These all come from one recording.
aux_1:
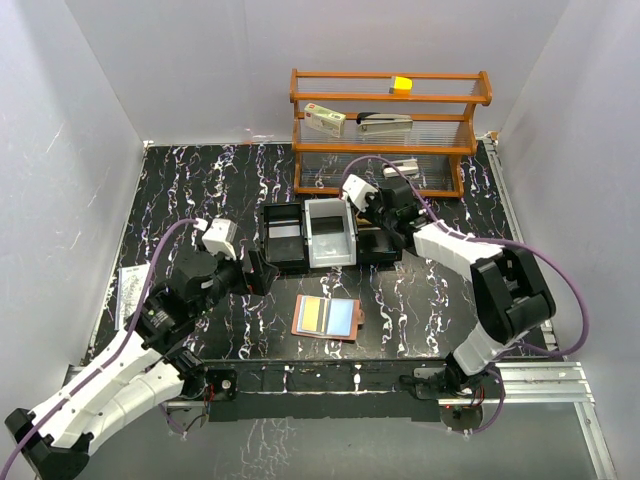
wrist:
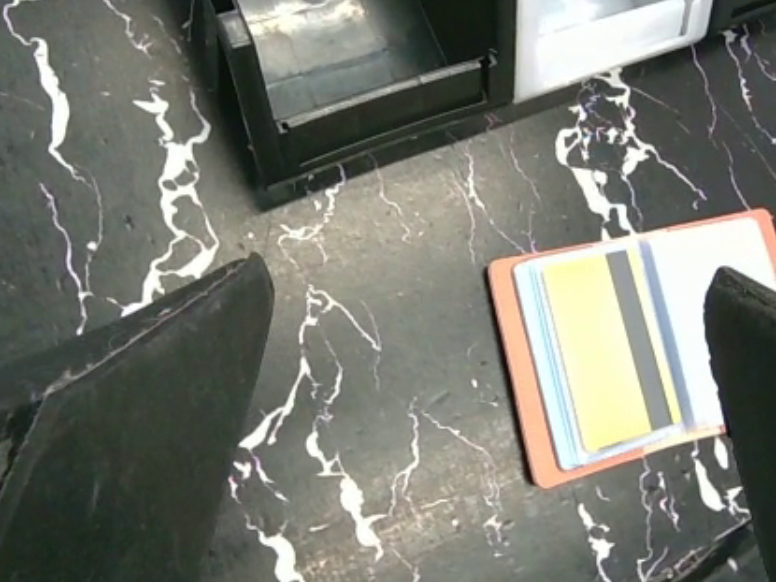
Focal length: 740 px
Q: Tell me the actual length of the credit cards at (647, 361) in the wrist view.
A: Around 87 mm, longest side.
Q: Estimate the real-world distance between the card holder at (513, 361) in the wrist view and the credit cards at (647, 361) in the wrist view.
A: Around 67 mm, point to point.
